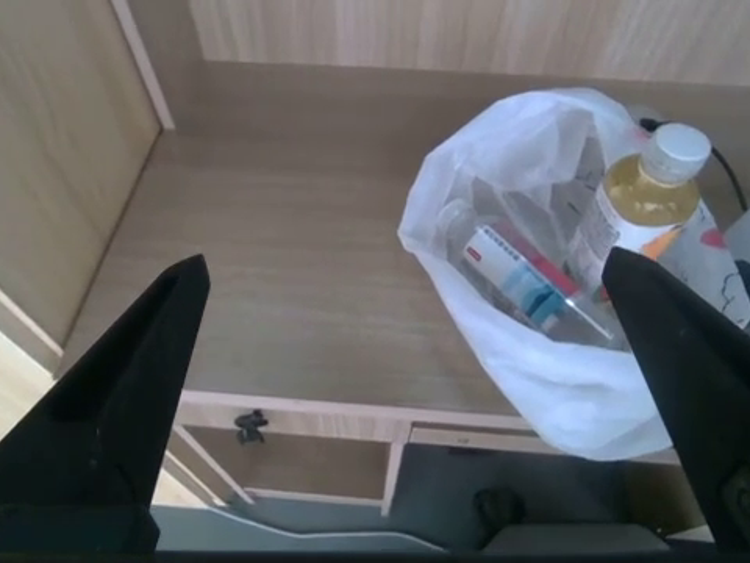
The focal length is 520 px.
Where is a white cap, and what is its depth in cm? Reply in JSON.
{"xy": [677, 150], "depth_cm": 35.8}
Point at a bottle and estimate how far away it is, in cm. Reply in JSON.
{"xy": [642, 205], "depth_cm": 39.1}
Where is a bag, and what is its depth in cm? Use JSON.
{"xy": [521, 161], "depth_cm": 54.5}
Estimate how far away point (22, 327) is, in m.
0.429
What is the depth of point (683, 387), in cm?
9.9
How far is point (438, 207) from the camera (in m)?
0.501
